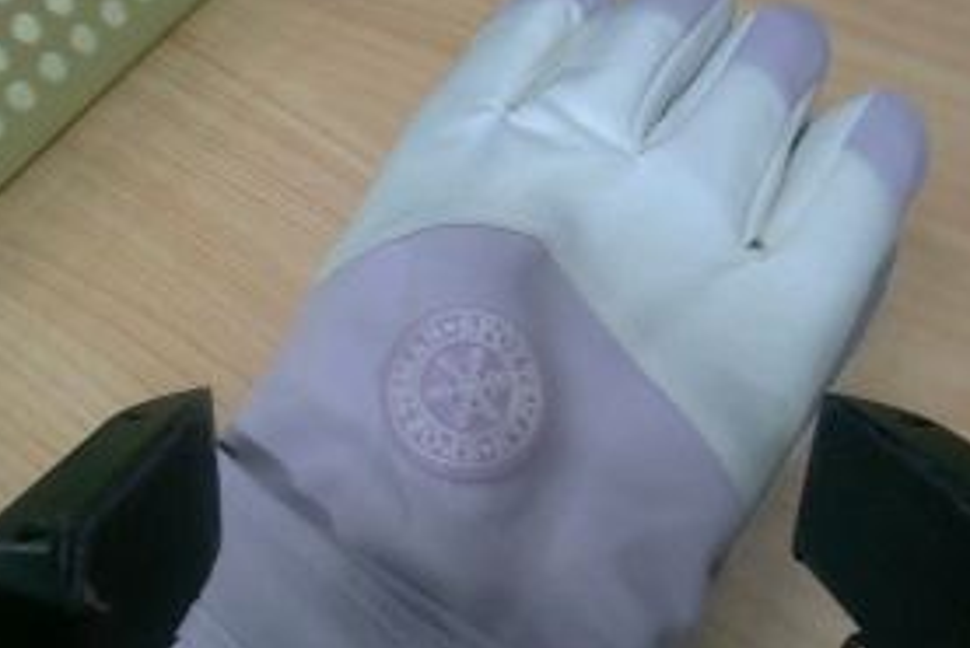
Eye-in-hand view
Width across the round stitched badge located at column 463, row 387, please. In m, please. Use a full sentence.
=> The width of the round stitched badge located at column 463, row 387 is 0.027 m.
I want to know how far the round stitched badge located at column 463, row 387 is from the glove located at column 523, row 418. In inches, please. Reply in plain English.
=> Straight-line distance, the round stitched badge located at column 463, row 387 to the glove located at column 523, row 418: 0.5 in.
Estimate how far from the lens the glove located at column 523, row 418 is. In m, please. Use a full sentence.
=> The glove located at column 523, row 418 lies at roughly 0.129 m from the camera.
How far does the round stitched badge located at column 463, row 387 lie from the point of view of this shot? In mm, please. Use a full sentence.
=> The camera sees the round stitched badge located at column 463, row 387 at a depth of 131 mm.
